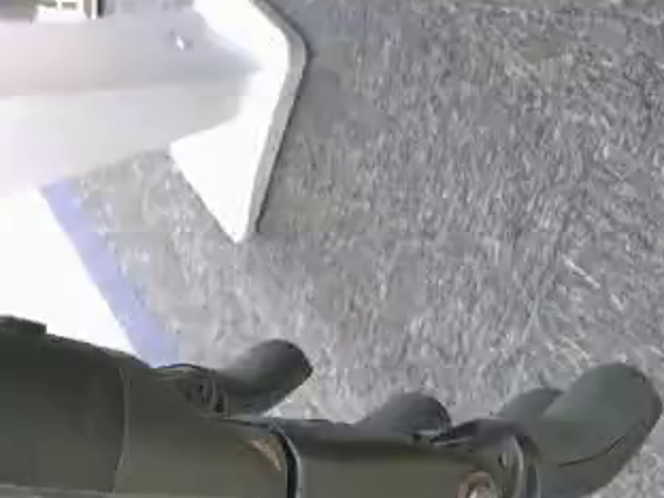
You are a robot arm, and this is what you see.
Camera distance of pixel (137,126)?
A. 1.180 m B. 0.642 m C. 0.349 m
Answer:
A
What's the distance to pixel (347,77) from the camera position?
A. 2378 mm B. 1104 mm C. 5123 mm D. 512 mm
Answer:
B
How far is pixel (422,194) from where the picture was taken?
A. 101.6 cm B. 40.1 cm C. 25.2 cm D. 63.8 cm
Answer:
A
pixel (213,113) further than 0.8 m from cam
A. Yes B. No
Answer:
A
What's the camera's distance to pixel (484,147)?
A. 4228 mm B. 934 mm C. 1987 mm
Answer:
B
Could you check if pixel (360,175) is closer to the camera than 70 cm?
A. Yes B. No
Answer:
B
